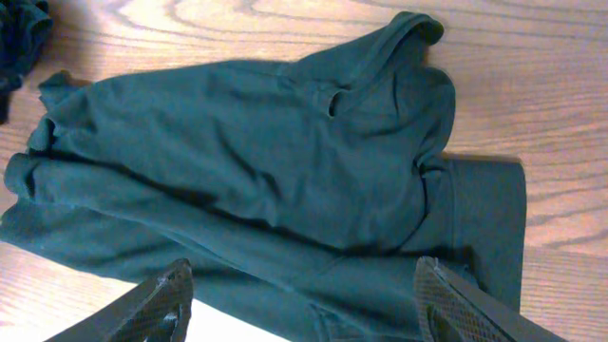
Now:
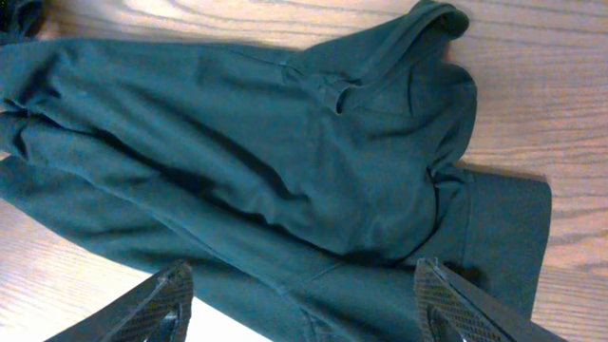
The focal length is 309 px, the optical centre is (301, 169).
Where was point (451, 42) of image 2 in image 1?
[429, 47]
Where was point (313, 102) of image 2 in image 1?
[306, 104]
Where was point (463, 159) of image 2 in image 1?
[444, 150]
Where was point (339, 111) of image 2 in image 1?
[332, 114]
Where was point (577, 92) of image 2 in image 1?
[540, 89]
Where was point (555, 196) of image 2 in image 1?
[526, 180]
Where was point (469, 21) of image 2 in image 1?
[444, 28]
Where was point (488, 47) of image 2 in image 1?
[461, 51]
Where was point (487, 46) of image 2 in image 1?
[460, 49]
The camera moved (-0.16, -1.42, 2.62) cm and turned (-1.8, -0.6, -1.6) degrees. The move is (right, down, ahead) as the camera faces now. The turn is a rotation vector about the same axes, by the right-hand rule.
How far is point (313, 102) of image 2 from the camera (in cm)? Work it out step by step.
Same point in image 1: (306, 104)
Lens distortion: small
Without the rotation = (306, 104) rotated by (1.8, 0.6, 1.6) degrees = (311, 94)
Parallax in y = 94 − 102 = -8 px, too small to triangulate
Estimated depth ≈ 31.0 cm
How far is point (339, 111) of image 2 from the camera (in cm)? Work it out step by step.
Same point in image 1: (332, 114)
Lens distortion: small
Without the rotation = (332, 114) rotated by (1.8, 0.6, 1.6) degrees = (337, 105)
Parallax in y = 105 − 111 = -6 px, too small to triangulate
Estimated depth ≈ 30.0 cm
